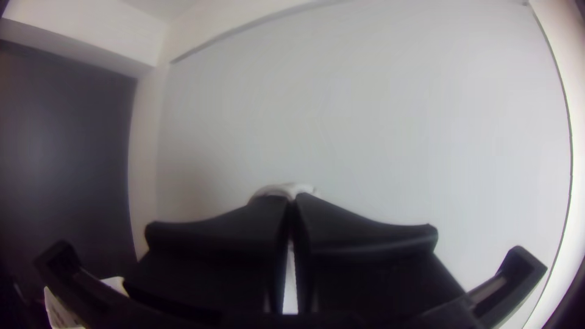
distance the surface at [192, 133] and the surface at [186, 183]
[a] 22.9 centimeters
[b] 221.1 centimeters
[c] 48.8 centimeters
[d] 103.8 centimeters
a
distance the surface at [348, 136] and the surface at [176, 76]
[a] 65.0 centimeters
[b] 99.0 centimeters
b
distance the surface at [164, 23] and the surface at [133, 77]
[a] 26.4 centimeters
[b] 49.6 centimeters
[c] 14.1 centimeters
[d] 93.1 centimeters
b
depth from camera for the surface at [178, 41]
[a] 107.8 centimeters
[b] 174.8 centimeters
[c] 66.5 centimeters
a
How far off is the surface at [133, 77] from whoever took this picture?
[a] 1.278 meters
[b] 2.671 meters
a
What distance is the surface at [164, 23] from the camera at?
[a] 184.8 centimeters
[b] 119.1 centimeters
b
